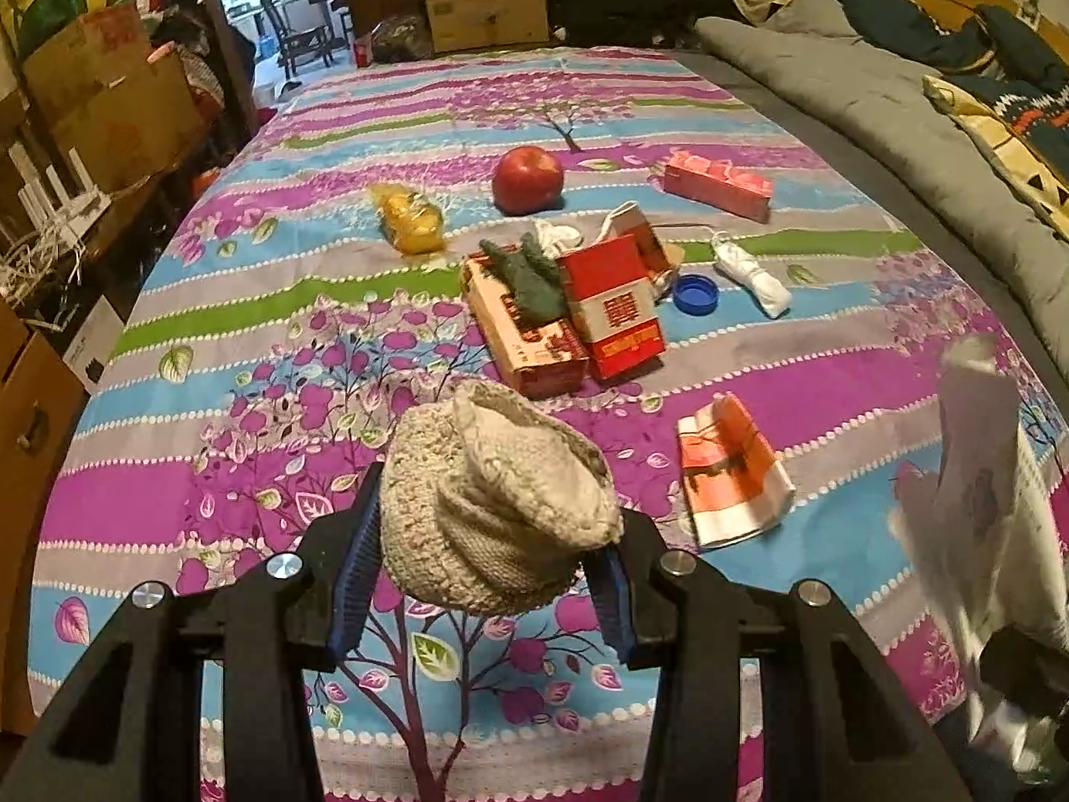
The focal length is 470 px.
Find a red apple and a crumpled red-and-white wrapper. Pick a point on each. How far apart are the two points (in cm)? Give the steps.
Red apple: at (527, 179), depth ≈ 47.1 cm
Crumpled red-and-white wrapper: at (730, 470), depth ≈ 25.1 cm
Offset across the image ≈ 27.5 cm
Depth offset = 47.1 - 25.1 = 22.0 cm
Distance = sqrt(offset across the image^2 + depth offset^2) = sqrt(27.5^2 + 22.0^2) = 35.2 cm
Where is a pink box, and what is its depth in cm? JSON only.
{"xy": [713, 185], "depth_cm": 47.8}
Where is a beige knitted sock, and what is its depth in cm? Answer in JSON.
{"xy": [493, 498], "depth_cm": 7.5}
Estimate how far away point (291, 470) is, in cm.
29.3
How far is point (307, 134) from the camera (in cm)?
75.2
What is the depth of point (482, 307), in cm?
35.9
